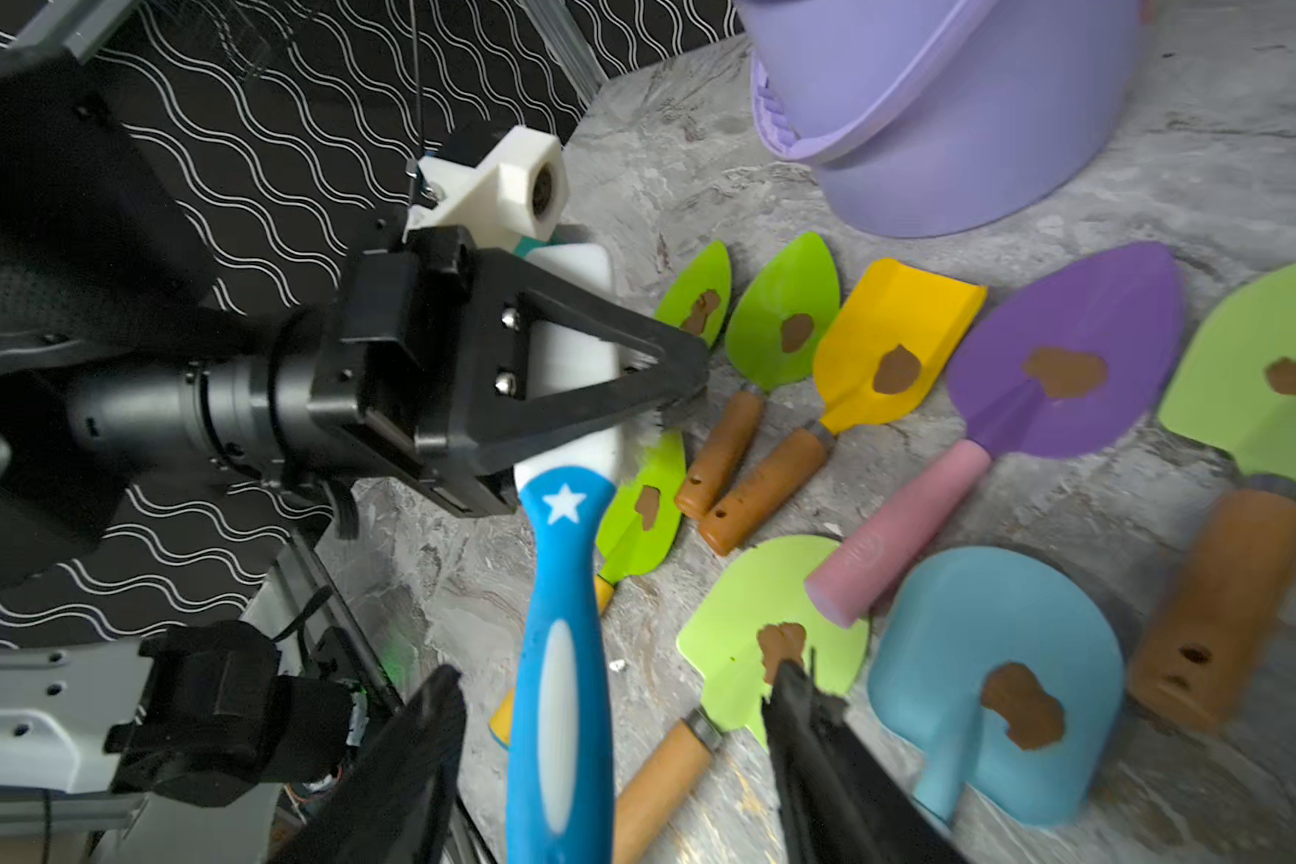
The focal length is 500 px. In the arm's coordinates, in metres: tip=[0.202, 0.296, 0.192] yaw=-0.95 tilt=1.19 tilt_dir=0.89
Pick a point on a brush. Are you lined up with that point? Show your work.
Brush: at (566, 631)
Where the gripper would land if lowered vertically: (847, 763)
Offset right in the image ≈ -0.017 m
Offset up in the image ≈ 0.014 m
Image right, in the arm's axes = (cos(yaw), sin(yaw)) = (cos(-0.95), sin(-0.95)) = (0.582, -0.813)
Image up, in the arm's axes = (-sin(yaw), cos(yaw)) = (0.813, 0.582)
Move = offset right × image right + offset up × image up = -0.017 × (0.582, -0.813) + 0.014 × (0.813, 0.582) = (0.001, 0.022) m
Target = tip + move = (0.202, 0.296) + (0.001, 0.022) = (0.203, 0.318) m
Length of the move = √(0.001² + 0.022²) = 0.022 m
Lined up (within 0.02 m)? 0.022 ≥ 0.02, so no
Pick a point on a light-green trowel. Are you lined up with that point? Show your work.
Light-green trowel: at (735, 624)
Where the gripper would land if lowered vertically: (847, 763)
Offset right in the image ≈ -0.039 m
Offset up in the image ≈ 0.057 m
Image right, in the arm's axes = (cos(yaw), sin(yaw)) = (cos(-0.95), sin(-0.95)) = (0.582, -0.813)
Image up, in the arm's axes = (-sin(yaw), cos(yaw)) = (0.813, 0.582)
Move = offset right × image right + offset up × image up = -0.039 × (0.582, -0.813) + 0.057 × (0.813, 0.582) = (0.024, 0.065) m
Target = tip + move = (0.202, 0.296) + (0.024, 0.065) = (0.226, 0.361) m
Length of the move = √(0.024² + 0.065²) = 0.069 m
Lined up (within 0.02 m)? 0.069 ≥ 0.02, so no
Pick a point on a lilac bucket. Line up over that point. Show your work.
Lilac bucket: at (964, 133)
Where the gripper would land if lowered vertically: (847, 763)
Offset right in the image ≈ 0.134 m
Offset up in the image ≈ 0.226 m
Image right, in the arm's axes = (cos(yaw), sin(yaw)) = (cos(-0.95), sin(-0.95)) = (0.582, -0.813)
Image up, in the arm's axes = (-sin(yaw), cos(yaw)) = (0.813, 0.582)
Move = offset right × image right + offset up × image up = 0.134 × (0.582, -0.813) + 0.226 × (0.813, 0.582) = (0.262, 0.023) m
Target = tip + move = (0.202, 0.296) + (0.262, 0.023) = (0.464, 0.319) m
Length of the move = √(0.262² + 0.023²) = 0.263 m
Lined up before moving (within 0.02 m)? 0.263 ≥ 0.02, so no
